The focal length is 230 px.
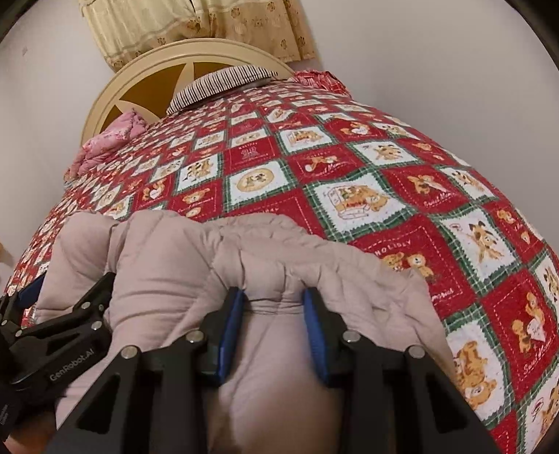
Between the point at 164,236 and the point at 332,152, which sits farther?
the point at 332,152

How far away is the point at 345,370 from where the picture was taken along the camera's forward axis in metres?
0.060

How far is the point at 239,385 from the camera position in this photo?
69 millimetres

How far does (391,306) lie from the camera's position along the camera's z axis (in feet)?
0.326

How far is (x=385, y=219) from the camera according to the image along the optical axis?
181 mm

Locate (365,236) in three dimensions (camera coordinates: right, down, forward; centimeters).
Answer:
(7.1, 0.7, 17.4)

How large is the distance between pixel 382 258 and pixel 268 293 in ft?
0.318

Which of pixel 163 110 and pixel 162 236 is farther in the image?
pixel 163 110

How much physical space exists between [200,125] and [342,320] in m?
0.716

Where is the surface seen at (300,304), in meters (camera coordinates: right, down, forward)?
(0.011, 0.039, 0.109)

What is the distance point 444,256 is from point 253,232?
14.7 cm

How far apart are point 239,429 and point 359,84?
1.895 m

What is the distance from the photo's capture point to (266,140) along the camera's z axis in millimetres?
368

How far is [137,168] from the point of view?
49.3 centimetres

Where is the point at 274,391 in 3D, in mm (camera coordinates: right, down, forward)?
(-1, 61, 67)

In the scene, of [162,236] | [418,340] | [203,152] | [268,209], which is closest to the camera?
[418,340]

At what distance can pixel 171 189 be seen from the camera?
33.4cm

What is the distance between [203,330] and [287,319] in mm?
42

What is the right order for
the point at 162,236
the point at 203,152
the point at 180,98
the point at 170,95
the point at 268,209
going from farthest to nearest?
the point at 170,95
the point at 180,98
the point at 203,152
the point at 268,209
the point at 162,236

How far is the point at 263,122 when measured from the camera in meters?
0.462

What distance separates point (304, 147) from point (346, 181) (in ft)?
0.386

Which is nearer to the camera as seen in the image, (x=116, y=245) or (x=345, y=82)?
(x=116, y=245)

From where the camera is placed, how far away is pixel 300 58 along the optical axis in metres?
1.214
